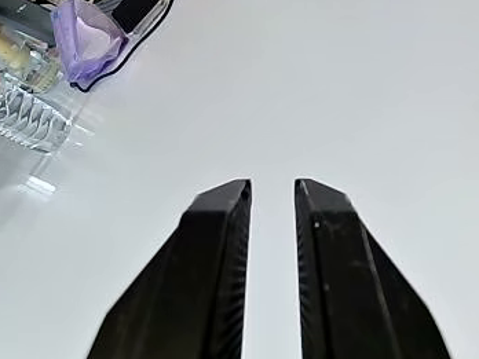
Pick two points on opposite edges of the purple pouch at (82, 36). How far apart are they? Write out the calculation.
Actual span ≈ 9.2 cm
Edge pixels: (59, 56), (108, 16)
Span in the image = √((108 - 59)² + (56 - 16)²) = 63 px
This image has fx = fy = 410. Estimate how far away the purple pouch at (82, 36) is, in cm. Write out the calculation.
Depth = focal length × actual span / span in the image = 410 × 9.2 / 63 = 59.9 cm
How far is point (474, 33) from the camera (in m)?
0.21
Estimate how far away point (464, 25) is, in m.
0.21
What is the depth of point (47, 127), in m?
0.57
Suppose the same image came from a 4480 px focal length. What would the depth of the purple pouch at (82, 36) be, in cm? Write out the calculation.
Depth = focal length × actual span / span in the image = 4480 × 9.2 / 63 = 654.2 cm
